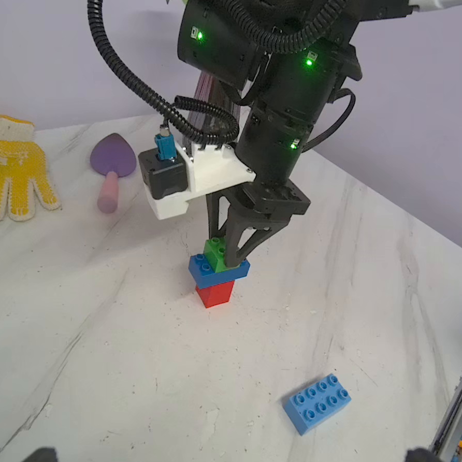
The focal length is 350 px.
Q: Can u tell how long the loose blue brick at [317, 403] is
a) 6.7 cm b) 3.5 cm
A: a)
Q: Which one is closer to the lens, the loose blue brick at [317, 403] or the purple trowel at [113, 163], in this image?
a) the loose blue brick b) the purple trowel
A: a)
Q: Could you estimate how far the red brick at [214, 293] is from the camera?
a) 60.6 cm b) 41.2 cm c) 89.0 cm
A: b)
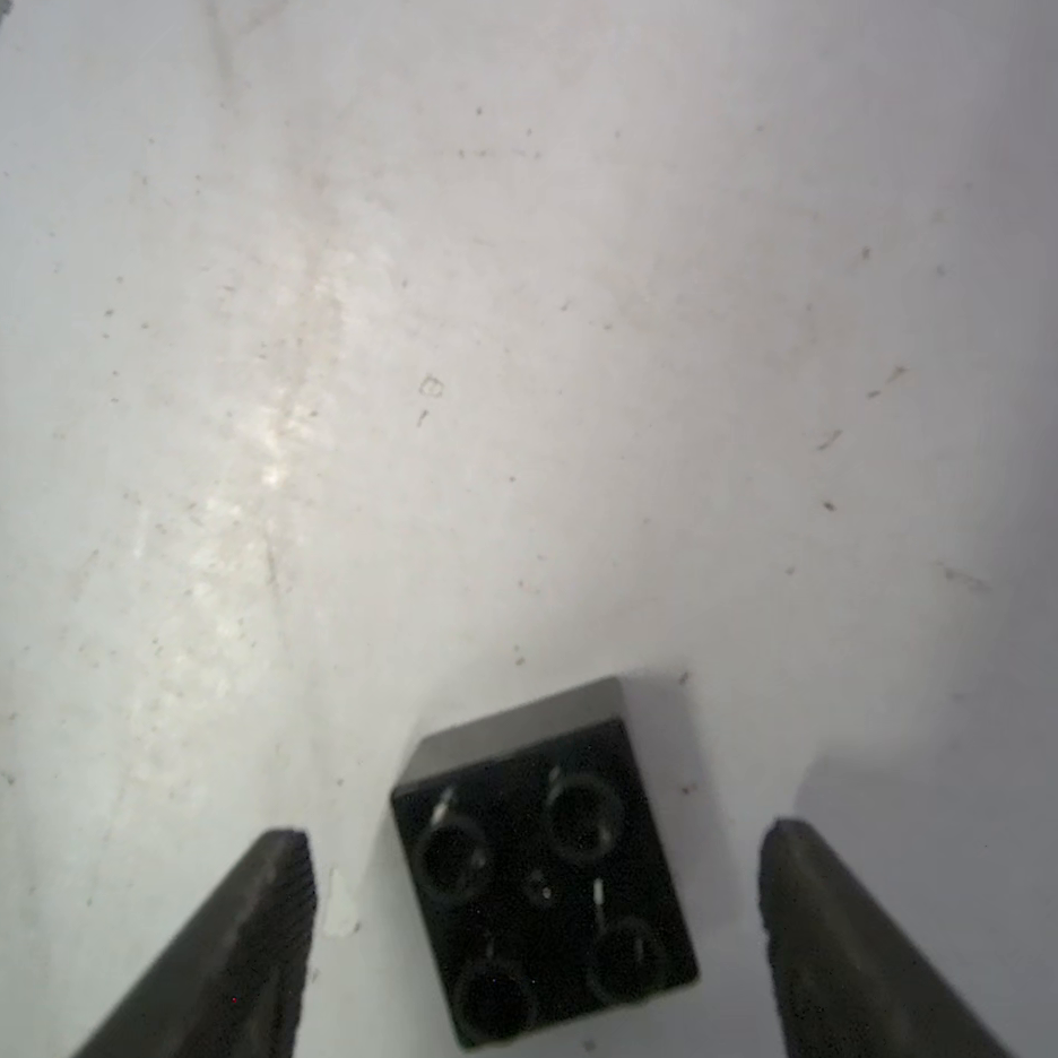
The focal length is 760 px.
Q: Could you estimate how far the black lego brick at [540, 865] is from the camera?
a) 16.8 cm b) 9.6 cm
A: b)
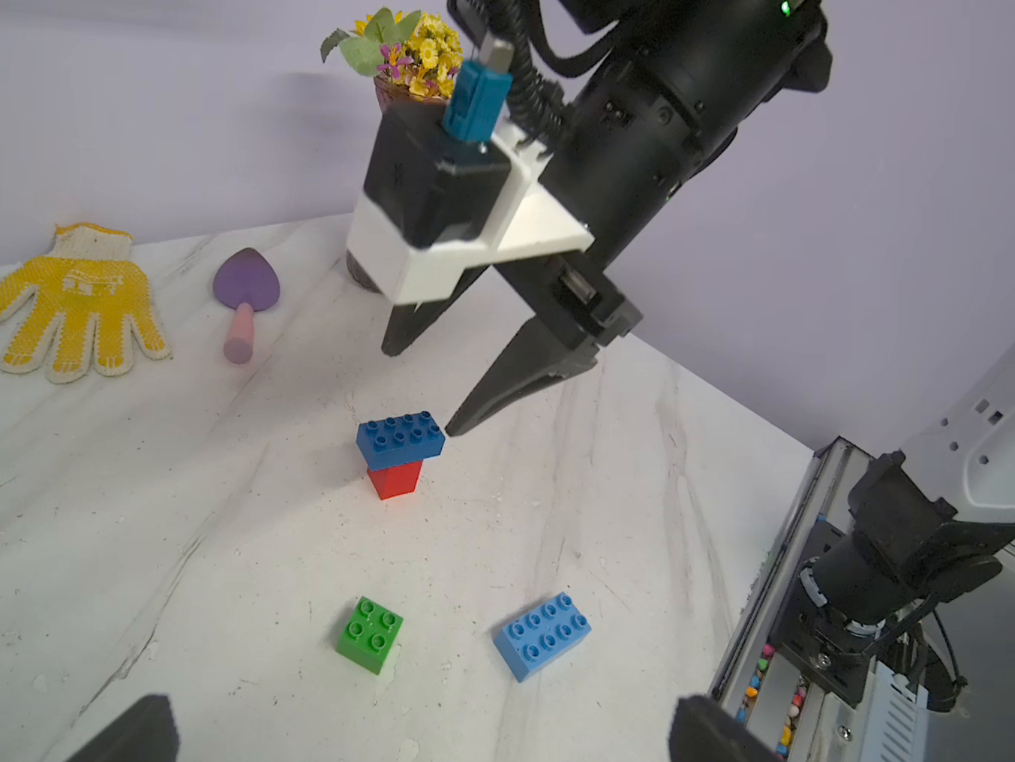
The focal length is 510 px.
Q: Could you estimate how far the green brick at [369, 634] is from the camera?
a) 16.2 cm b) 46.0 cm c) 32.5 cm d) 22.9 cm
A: c)
